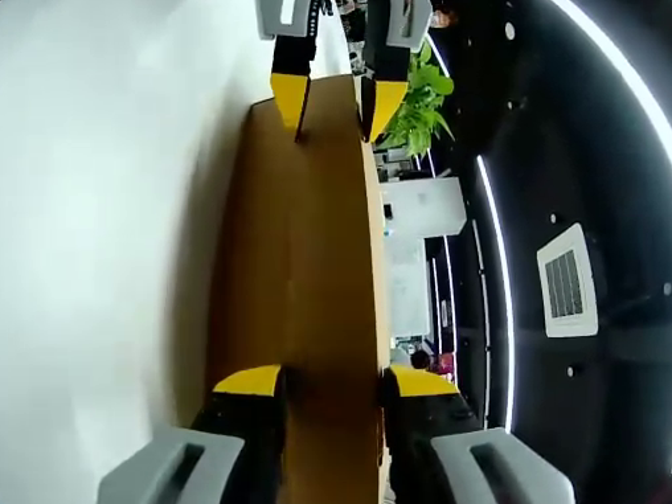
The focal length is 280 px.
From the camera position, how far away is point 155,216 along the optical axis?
0.122 m

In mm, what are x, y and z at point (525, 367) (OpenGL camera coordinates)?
(2568, -1564, -2884)

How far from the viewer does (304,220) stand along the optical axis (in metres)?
0.141

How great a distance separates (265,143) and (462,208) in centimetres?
519.5

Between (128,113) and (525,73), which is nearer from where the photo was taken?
(128,113)

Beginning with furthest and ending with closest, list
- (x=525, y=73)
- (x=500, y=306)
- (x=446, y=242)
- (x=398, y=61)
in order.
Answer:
1. (x=446, y=242)
2. (x=500, y=306)
3. (x=525, y=73)
4. (x=398, y=61)

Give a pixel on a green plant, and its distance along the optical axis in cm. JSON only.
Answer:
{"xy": [420, 107], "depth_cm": 69.5}

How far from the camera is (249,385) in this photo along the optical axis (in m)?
0.089

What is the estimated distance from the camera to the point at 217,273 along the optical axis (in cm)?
15.8

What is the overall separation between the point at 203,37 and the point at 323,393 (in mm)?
248

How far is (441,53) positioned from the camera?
3.880 m

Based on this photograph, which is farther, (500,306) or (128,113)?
(500,306)

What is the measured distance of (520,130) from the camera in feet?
8.588

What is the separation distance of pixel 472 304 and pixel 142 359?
5547 millimetres

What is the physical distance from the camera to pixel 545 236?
250.9cm

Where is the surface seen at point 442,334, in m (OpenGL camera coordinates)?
(2.167, -1.670, -5.210)

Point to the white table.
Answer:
[54,225]

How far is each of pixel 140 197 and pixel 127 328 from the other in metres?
0.064

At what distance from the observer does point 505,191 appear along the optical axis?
10.904 feet

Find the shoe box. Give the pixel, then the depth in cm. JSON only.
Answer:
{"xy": [304, 278], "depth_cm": 12.9}
